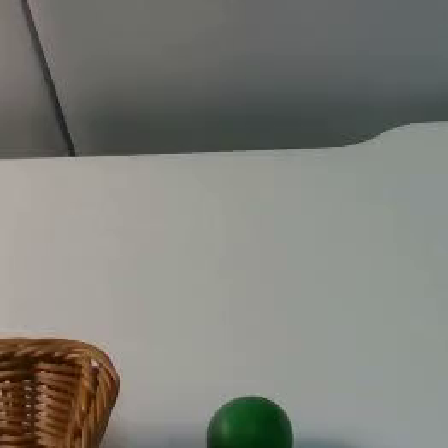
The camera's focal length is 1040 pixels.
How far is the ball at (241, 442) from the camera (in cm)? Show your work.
Actual size ≈ 4.4 cm
Opposite edges: (206, 442), (293, 442)
Apparent size = 293 − 206 = 87 px
Distance from the camera = focal length × actual size ÷ apparent size = 1040 × 4.4 ÷ 87 = 52.6 cm
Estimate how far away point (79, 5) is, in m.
0.79
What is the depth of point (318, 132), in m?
0.86
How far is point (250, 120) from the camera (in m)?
0.86
